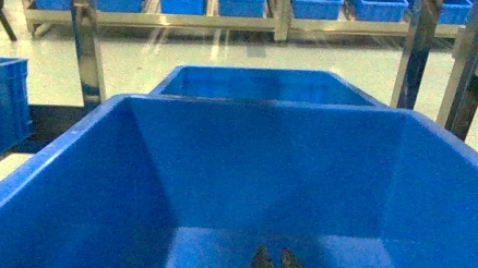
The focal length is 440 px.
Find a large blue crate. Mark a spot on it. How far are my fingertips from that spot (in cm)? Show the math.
Where the fingertips would meet: at (274, 262), depth ≈ 10.1 cm
Large blue crate: at (189, 81), depth ≈ 91.5 cm
Forward = object depth - fingertip depth = 91.5 - 10.1 = 81.4 cm
Right of the fingertips ≈ -10.4 cm
Down from the fingertips ≈ -19.4 cm
Total distance = sqrt(forward^2 + right^2 + down^2) = sqrt(81.4^2 + (-10.4)^2 + (-19.4)^2) = 84.3 cm
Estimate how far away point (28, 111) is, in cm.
93.0
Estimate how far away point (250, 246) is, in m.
0.53
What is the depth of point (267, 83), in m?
0.94
